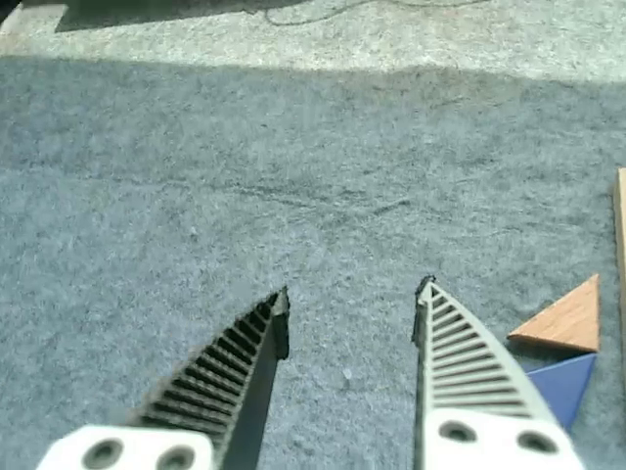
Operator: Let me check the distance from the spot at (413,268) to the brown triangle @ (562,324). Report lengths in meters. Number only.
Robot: 0.069
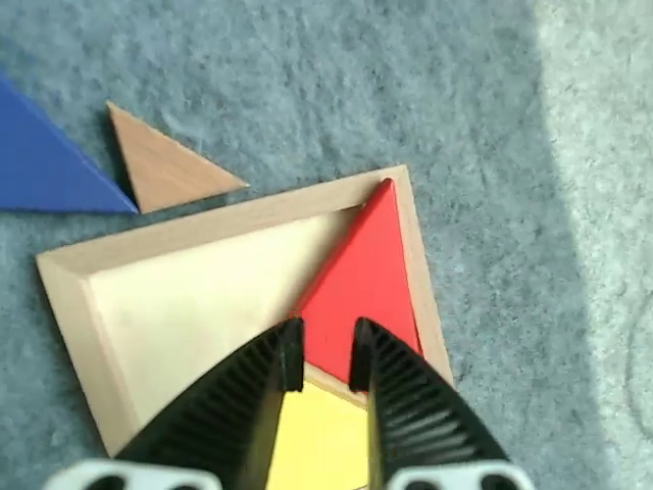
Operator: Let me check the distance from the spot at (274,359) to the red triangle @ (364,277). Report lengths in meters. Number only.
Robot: 0.059
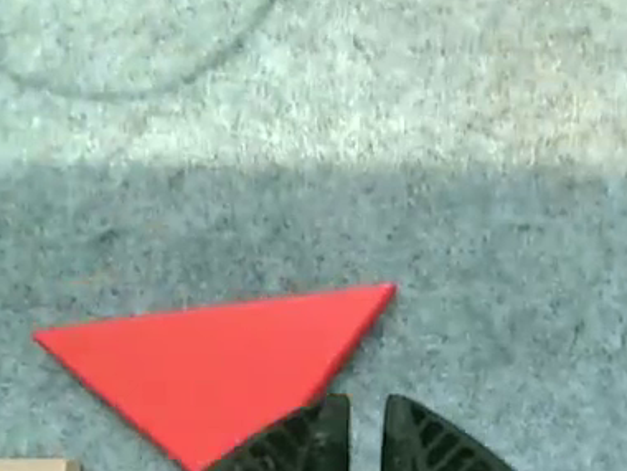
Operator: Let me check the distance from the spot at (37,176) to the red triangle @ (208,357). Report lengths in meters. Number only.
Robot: 0.075
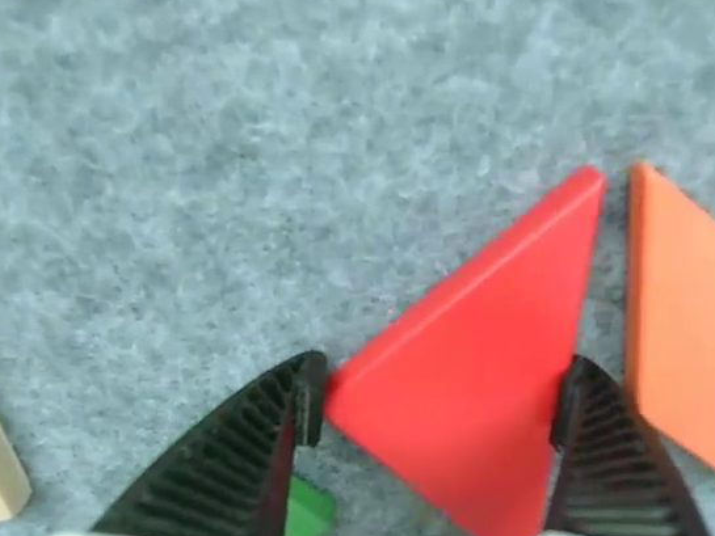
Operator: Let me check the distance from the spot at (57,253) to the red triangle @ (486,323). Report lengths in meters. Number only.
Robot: 0.081
